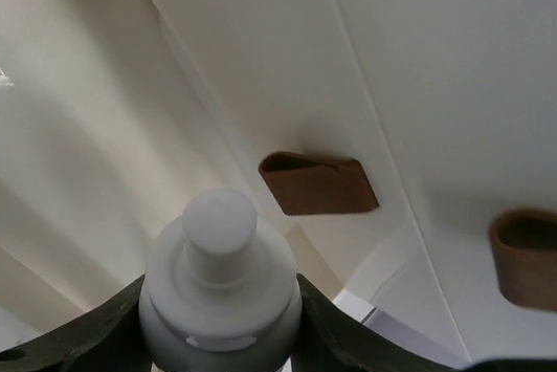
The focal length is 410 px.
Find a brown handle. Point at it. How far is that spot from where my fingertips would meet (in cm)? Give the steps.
Where the fingertips would meet: at (223, 280), depth ≈ 14.9 cm
Brown handle: at (307, 183), depth ≈ 13.0 cm
Ahead = object depth - fingertip depth = 13.0 - 14.9 = -1.9 cm
Right of the fingertips ≈ 2.7 cm
Down from the fingertips ≈ -3.3 cm
Distance = √(ahead² + right² + down²) = √((-1.9)² + 2.7² + (-3.3)²) = 4.7 cm
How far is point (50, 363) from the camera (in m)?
0.067
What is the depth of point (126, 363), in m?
0.098
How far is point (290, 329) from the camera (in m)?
0.104
